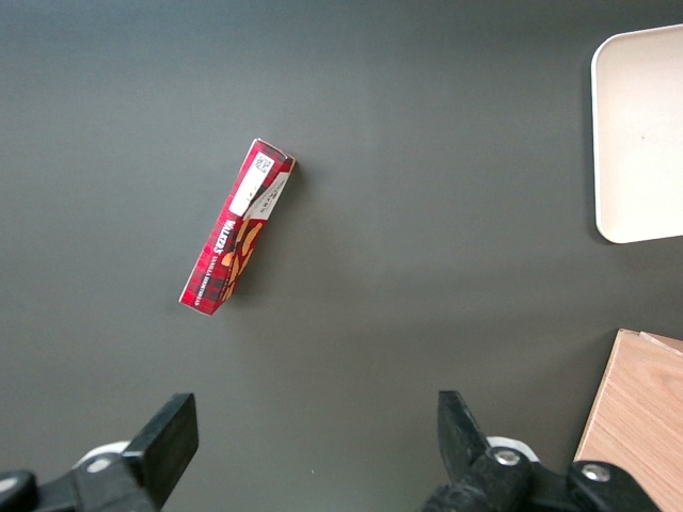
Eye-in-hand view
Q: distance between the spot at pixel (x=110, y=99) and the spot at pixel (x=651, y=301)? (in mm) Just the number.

789

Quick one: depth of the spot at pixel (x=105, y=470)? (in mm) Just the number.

94

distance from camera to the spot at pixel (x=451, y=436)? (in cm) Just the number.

12.1

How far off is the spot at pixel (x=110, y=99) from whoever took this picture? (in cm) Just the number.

53.4

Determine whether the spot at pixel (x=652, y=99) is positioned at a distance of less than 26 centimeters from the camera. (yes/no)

no

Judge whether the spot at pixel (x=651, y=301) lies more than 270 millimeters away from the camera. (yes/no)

yes

